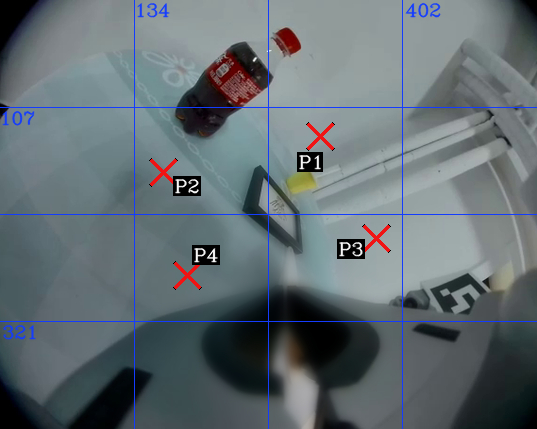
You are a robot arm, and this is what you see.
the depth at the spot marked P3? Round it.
Approx. 0.65 metres.
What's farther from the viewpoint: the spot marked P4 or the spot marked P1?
The spot marked P1.
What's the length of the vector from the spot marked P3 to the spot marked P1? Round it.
Approx. 0.67 metres.
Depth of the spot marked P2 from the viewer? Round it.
Approx. 0.12 metres.
